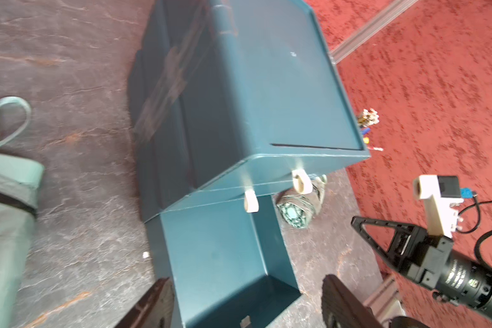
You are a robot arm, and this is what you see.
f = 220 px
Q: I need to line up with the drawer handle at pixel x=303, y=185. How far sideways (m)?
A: 0.053 m right.
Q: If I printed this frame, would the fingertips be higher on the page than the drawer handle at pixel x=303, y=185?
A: No.
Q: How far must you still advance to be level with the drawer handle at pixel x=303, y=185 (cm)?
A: 11.1 cm.
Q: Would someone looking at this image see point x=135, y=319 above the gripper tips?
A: No.
